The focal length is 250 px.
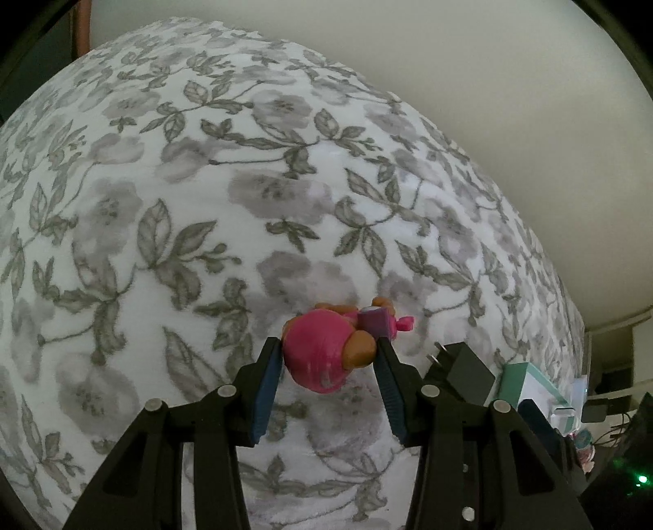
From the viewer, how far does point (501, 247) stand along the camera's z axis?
26.0 cm

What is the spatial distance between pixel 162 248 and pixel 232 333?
7.1 centimetres

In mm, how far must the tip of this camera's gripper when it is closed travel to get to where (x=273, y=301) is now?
43

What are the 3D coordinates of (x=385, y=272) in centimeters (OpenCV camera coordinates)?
(4.5, -0.6, 18.4)

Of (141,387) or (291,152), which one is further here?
(291,152)

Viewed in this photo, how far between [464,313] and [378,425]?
12.6cm

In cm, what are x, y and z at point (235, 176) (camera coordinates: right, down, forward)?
(-6.2, -7.1, 15.4)

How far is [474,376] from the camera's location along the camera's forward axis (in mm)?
154

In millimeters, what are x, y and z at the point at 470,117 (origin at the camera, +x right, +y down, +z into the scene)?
(225, -253, 280)

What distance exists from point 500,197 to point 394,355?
14.04 inches

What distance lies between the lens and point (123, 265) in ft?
0.394

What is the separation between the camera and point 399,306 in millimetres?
180

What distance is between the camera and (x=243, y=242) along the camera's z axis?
0.153 meters

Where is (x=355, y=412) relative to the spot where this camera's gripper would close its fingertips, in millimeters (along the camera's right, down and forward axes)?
(20, 51, 15)

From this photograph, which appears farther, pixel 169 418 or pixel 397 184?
pixel 397 184

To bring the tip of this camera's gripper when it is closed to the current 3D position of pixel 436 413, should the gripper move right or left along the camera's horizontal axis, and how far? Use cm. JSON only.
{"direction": "right", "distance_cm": 3.4}

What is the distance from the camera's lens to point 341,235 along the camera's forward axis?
7.07 inches

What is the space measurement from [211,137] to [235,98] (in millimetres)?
67

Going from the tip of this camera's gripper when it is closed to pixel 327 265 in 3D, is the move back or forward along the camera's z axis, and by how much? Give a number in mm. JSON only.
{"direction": "forward", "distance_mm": 39}

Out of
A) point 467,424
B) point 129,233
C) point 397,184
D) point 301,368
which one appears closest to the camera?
point 467,424

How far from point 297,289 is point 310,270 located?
0.016 m

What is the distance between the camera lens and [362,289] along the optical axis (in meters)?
0.173

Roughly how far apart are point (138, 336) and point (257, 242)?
97 mm

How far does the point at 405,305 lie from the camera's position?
18.2cm

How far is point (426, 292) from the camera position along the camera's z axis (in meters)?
0.193

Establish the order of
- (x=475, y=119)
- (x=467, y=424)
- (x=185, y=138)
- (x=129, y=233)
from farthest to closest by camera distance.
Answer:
(x=475, y=119)
(x=185, y=138)
(x=129, y=233)
(x=467, y=424)

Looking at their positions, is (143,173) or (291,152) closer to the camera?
(143,173)
